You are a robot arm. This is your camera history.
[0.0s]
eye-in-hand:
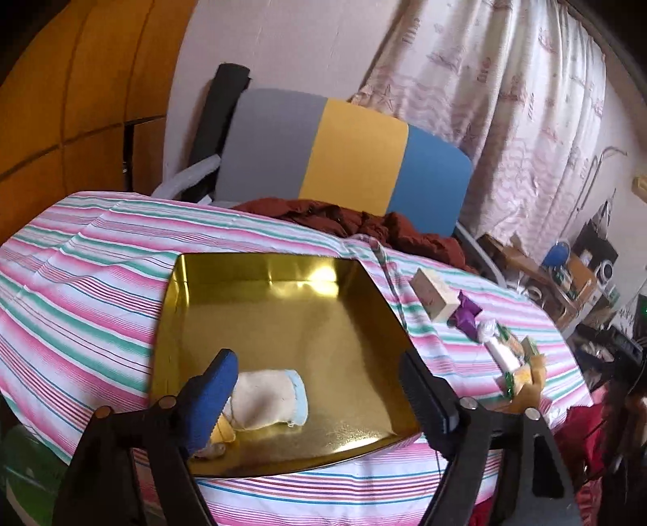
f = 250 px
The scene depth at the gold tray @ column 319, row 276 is 39.9 cm.
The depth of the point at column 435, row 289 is 40.5 cm.
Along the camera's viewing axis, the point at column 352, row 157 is 92.3 cm out.
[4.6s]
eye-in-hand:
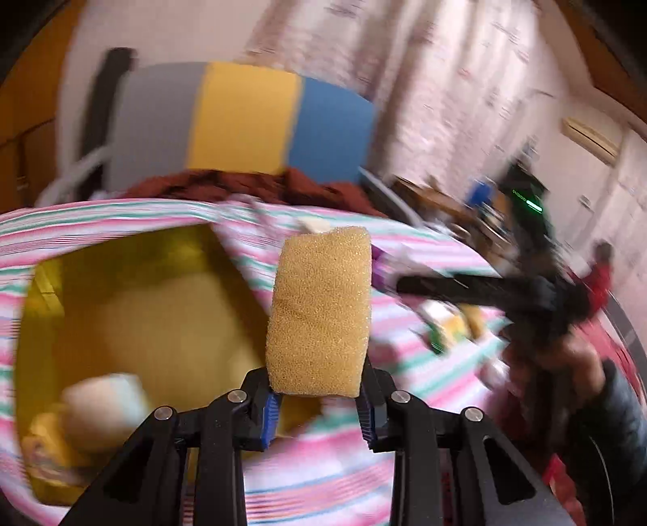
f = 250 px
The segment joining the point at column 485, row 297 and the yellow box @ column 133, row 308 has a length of 33.8 cm.
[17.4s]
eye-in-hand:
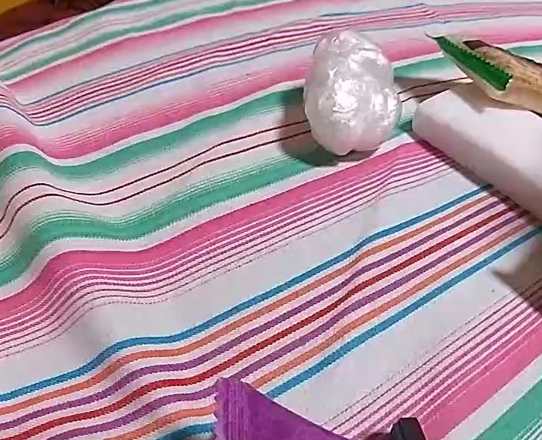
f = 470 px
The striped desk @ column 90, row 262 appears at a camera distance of 15.0 cm.
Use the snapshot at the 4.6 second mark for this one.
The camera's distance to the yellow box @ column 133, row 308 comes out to 23.2 cm.
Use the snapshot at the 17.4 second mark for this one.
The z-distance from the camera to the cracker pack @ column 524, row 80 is 20.1 cm.
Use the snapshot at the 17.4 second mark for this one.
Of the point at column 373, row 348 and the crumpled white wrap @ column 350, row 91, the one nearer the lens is the point at column 373, row 348.
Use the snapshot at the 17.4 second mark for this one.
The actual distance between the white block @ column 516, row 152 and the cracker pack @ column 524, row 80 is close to 4.6 cm.
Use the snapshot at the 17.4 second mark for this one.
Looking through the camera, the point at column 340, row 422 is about 12.0 cm away.
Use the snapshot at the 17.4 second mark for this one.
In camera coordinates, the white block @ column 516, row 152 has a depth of 18.6 cm.
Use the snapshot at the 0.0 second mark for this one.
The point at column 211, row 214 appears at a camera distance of 49.9 cm.
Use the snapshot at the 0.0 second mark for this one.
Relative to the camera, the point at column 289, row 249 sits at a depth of 46.4 cm.
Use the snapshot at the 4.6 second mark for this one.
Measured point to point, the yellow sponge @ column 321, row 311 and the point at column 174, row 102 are 101.9 cm apart.
